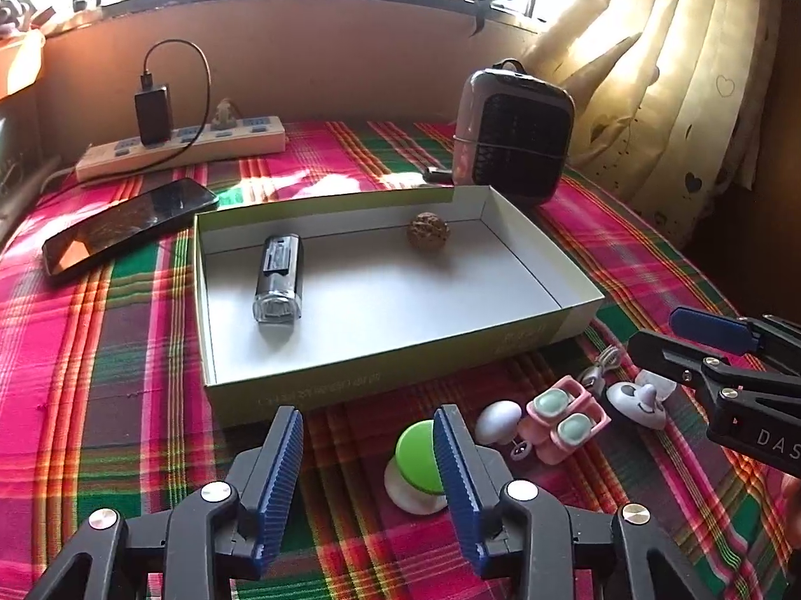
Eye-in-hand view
More than 5 centimeters wide: is that true of the brown wrinkled walnut?
No
The black phone at [163, 210] is how far from the camera? Report lengths in cm. Reply in plain English.
From the look of it, the black phone at [163, 210] is 29.2 centimeters from the camera.
